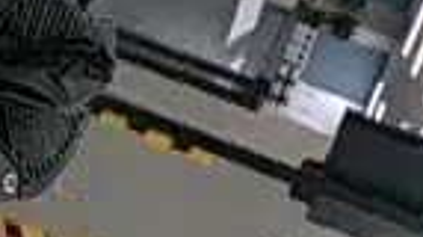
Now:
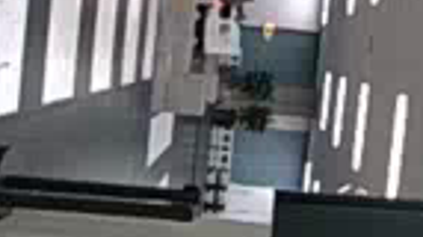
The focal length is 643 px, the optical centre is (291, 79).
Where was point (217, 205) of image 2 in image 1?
[281, 98]
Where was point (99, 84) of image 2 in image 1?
out of view
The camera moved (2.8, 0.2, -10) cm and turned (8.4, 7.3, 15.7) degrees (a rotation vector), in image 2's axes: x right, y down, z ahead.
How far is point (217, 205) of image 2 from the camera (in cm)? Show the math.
Same point in image 1: (281, 98)
Lens distortion: small
Corrected for the turn = (281, 98) rotated by (-8.4, -7.3, -15.7) degrees = (217, 206)
Shift in y = 206 - 205 = 1 px, too small to triangulate
Depth ~ 1118.3 cm
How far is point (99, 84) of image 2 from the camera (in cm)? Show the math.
Same point in image 1: out of view, so can't triangulate
Depth ~ 420.1 cm
